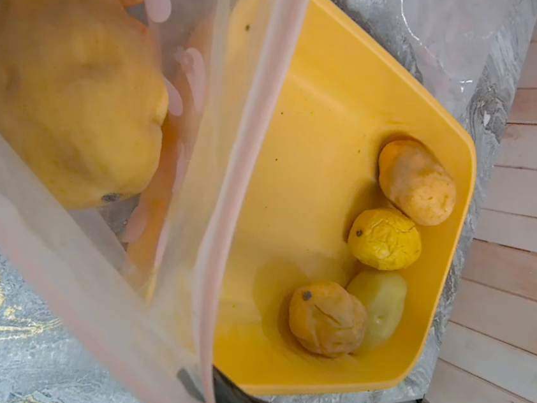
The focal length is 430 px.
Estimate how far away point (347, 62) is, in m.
0.324
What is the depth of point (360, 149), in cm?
42.9
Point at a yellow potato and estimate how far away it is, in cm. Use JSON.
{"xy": [73, 81], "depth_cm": 15.2}
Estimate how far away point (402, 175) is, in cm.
41.7
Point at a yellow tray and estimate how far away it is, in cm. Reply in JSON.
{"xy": [353, 102], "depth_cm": 38.8}
